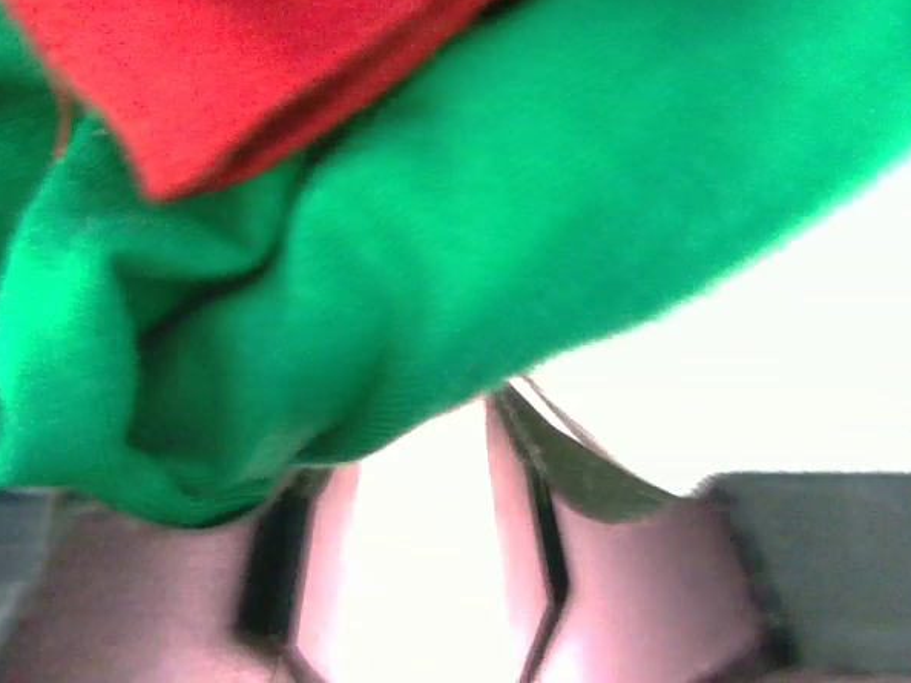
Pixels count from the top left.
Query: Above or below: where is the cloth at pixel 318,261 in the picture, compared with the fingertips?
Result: Above.
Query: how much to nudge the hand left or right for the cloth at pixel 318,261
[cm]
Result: Left by 1.3 cm.
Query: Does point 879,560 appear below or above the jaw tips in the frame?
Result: Below.
